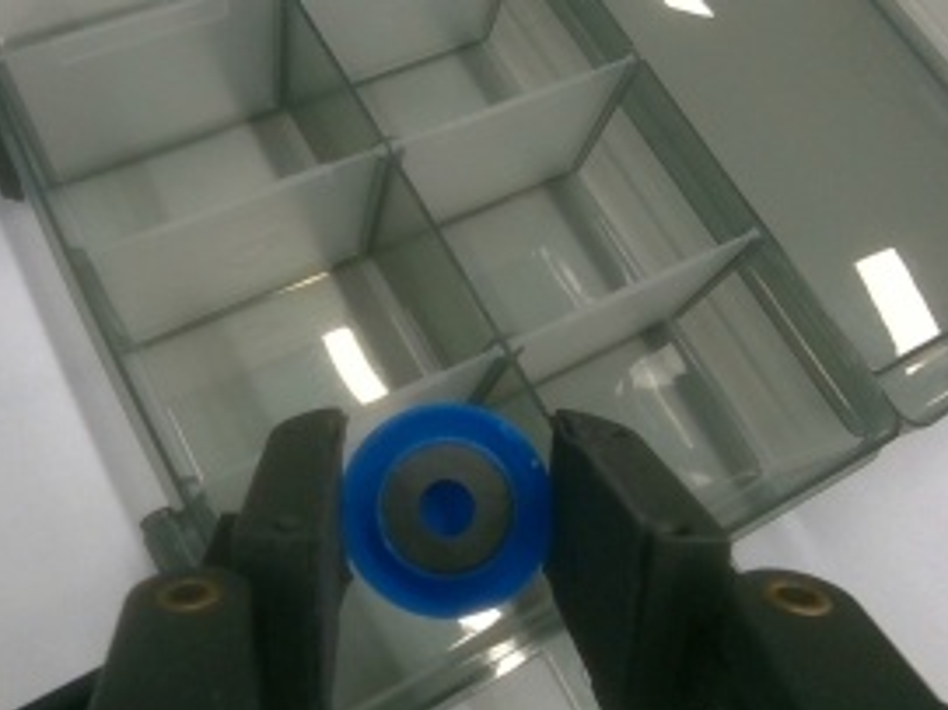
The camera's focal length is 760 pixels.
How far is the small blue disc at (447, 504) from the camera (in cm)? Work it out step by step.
True span ≈ 2.4 cm
Edges: (447, 403), (447, 617)
Apparent span = 617 - 403 = 214 px
Distance from the camera = focal length × true span / apparent span = 760 × 2.4 / 214 = 8.5 cm
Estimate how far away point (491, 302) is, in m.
0.191
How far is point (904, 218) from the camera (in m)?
0.215
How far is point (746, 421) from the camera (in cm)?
18.9
